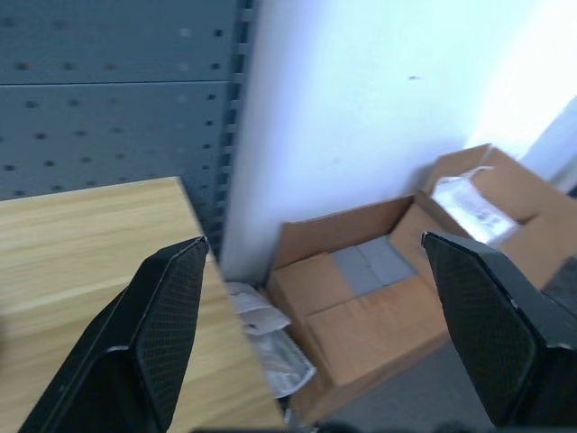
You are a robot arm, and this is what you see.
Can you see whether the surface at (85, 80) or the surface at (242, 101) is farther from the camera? the surface at (242, 101)
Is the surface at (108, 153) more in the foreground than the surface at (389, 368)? yes
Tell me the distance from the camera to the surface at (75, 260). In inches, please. 10 in
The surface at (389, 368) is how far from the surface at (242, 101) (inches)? 30 in
